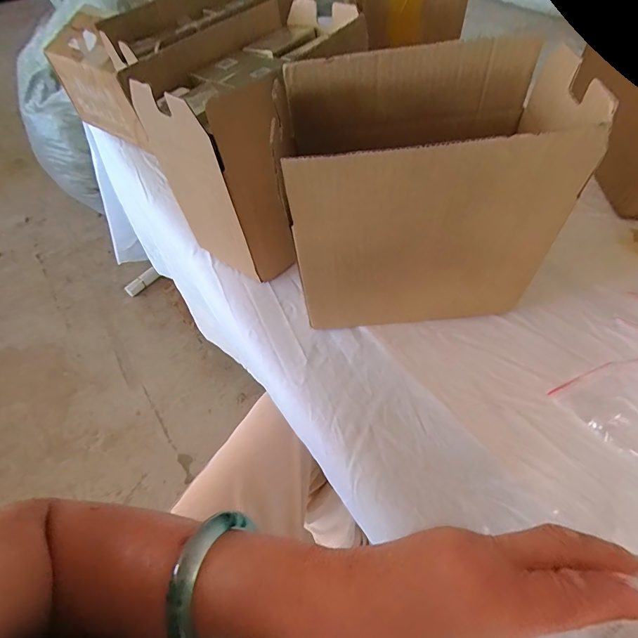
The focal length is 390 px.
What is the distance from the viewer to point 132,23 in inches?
19.13

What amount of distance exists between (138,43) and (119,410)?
2.971 ft

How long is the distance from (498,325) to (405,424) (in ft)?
0.515

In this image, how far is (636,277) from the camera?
48.0cm

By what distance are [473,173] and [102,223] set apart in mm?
1590

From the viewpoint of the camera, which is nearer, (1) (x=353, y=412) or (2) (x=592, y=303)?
(1) (x=353, y=412)

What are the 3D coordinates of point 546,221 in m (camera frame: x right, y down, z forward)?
(0.187, -0.080, 0.325)

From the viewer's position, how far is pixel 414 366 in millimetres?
416

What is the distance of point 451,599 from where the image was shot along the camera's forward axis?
164 millimetres

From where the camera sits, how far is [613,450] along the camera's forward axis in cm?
34.1

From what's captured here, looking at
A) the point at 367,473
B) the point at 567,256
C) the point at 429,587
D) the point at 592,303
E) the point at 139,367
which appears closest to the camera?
the point at 429,587

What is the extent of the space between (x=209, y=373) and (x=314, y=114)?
0.911 metres

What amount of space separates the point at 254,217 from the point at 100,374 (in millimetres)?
950

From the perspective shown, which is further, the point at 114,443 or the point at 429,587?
the point at 114,443

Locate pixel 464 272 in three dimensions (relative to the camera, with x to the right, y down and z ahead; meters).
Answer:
(0.140, -0.044, 0.380)

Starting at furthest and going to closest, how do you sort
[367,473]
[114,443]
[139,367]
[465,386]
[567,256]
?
[139,367]
[114,443]
[567,256]
[465,386]
[367,473]

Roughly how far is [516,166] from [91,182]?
57.79 inches

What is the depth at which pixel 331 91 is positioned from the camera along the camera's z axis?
35.5 cm

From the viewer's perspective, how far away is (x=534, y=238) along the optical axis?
0.342 metres

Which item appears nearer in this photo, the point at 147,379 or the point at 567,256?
the point at 567,256

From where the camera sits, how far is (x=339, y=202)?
290mm

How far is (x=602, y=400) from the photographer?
365 mm

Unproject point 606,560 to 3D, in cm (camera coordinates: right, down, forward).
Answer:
(12.9, 10.8, 17.6)
